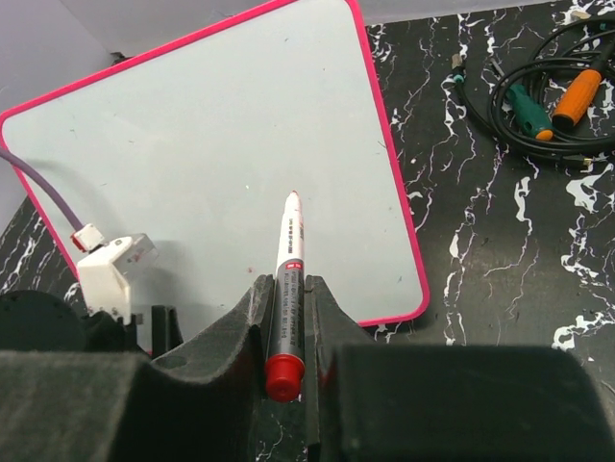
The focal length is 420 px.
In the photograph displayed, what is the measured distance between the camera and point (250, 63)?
0.318 m

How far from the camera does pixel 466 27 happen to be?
0.561 meters

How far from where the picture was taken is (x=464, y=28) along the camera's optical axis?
56.1 centimetres

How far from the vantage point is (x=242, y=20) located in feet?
0.990

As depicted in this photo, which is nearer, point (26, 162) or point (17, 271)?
point (26, 162)

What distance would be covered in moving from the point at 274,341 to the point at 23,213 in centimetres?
79.6

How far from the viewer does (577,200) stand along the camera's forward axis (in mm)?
394

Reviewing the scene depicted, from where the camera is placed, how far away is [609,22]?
0.468 meters

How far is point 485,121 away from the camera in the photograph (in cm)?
46.2

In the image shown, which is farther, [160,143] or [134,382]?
[160,143]

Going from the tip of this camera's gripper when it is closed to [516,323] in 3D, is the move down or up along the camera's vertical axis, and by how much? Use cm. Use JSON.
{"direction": "down", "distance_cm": 6.2}

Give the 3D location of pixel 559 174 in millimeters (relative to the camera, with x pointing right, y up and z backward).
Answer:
(253, 56, -412)

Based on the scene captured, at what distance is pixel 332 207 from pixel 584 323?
23.3 centimetres

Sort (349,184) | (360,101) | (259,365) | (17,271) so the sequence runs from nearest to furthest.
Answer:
(259,365) → (360,101) → (349,184) → (17,271)

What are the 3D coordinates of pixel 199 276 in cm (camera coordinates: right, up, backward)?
(-10.5, -4.5, -40.7)

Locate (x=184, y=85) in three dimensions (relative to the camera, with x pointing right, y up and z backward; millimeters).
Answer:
(-99, 116, -334)

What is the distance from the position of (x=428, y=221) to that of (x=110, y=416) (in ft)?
1.423

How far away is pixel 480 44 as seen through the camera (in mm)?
536

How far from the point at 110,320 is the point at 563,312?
1.214 ft

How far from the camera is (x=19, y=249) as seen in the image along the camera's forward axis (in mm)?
686

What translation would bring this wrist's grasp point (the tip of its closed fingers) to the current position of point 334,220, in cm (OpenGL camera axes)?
(3.0, 2.8, -21.1)

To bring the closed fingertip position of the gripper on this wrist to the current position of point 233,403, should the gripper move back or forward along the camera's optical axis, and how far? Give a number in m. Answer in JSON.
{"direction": "back", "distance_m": 0.085}

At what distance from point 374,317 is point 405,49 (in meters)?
0.394

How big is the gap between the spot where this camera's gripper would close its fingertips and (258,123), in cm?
22.0

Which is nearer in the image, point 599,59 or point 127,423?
point 127,423

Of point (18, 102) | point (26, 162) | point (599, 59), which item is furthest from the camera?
point (18, 102)

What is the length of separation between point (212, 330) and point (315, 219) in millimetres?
273
